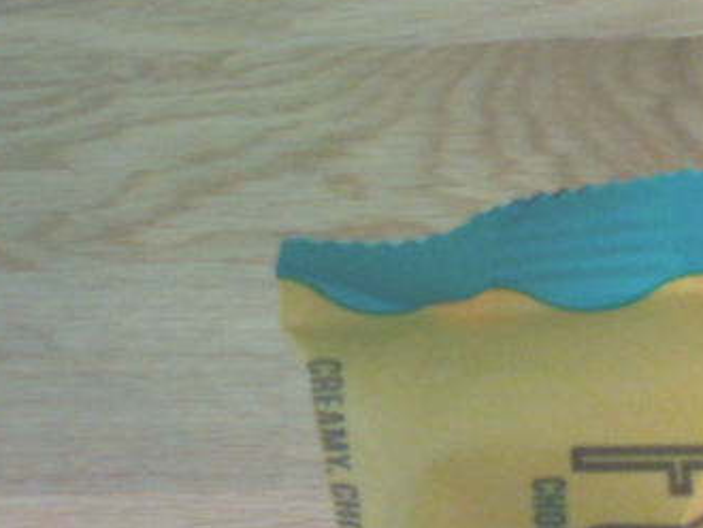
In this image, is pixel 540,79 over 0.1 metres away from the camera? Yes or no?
Yes

